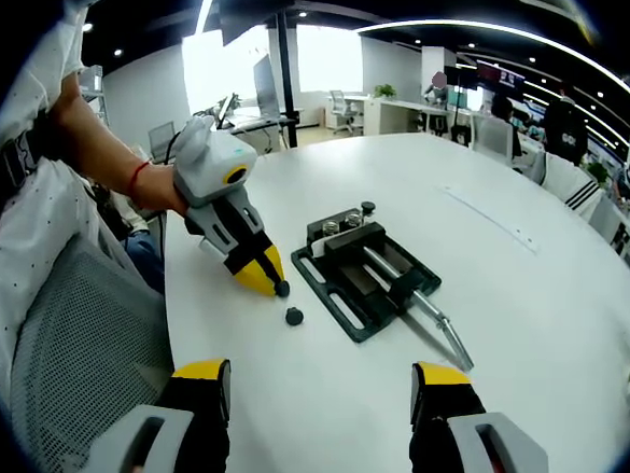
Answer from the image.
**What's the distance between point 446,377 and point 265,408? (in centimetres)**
About 15.0 cm.

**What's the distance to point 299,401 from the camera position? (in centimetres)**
Approximately 16.0 cm.

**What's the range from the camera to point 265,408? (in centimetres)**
15.4 cm.

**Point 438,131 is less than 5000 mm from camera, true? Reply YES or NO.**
YES

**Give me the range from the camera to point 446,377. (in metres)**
I'd estimate 0.106 m.

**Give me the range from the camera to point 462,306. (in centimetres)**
Its depth is about 22.6 cm.

